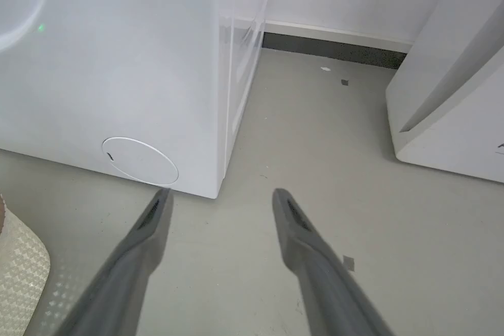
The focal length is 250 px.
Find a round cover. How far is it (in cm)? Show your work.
Pixel: (140, 160)
Endpoints: (101, 146), (177, 177)
Apparent span = √((177 - 101)² + (177 - 146)²) = 82 px
Actual span ≈ 11.4 cm
Depth = focal length × actual span / apparent span = 250 × 11.4 / 82 = 34.8 cm
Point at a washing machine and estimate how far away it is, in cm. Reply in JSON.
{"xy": [70, 91], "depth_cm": 27.0}
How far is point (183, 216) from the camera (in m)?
0.41
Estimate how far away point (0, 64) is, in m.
0.26
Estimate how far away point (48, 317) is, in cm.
32.7
